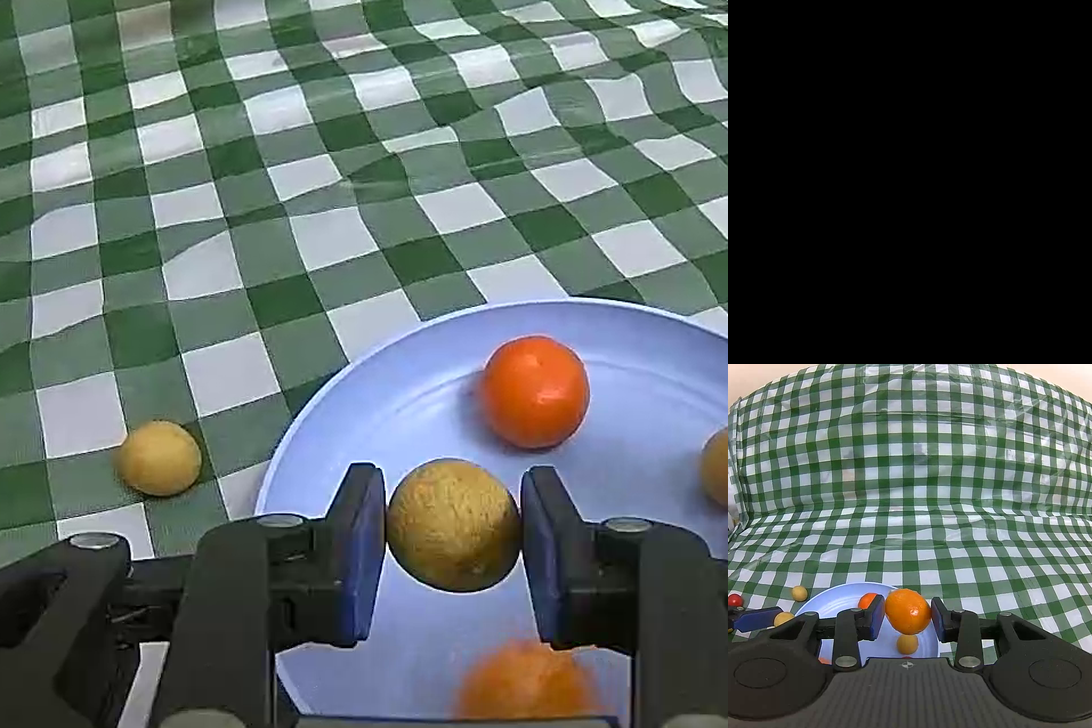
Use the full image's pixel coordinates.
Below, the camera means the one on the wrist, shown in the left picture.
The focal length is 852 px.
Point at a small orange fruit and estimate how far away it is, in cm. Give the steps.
Pixel: (536, 388)
Endpoints: (472, 394), (589, 394)
Size in pixels = 589 - 472 = 117 px
Real size ≈ 3.9 cm
Depth = focal length * real size / size in pixels = 852 * 3.9 / 117 = 28.4 cm
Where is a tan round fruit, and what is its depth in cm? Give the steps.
Pixel: (452, 524)
Endpoints: (453, 458), (453, 591)
Size in pixels = 591 - 458 = 133 px
Real size ≈ 2.3 cm
Depth = focal length * real size / size in pixels = 852 * 2.3 / 133 = 14.7 cm
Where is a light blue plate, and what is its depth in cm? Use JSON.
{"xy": [356, 432], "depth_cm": 28.0}
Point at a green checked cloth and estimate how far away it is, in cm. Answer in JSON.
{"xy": [480, 32], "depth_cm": 51.6}
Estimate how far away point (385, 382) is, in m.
0.29
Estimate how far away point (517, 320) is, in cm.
31.1
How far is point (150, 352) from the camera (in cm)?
32.2
